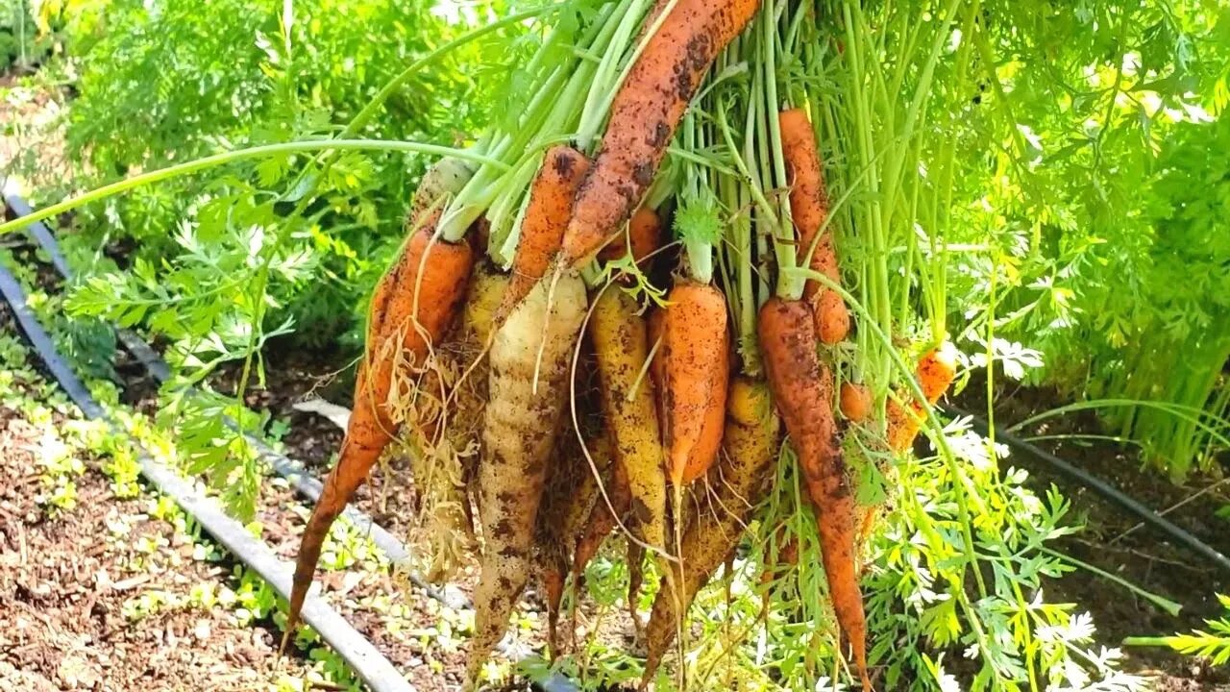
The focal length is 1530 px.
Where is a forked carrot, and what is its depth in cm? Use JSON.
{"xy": [389, 333], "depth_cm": 63.3}
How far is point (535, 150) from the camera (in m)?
0.560
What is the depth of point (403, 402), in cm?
61.6
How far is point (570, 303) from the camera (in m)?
0.571
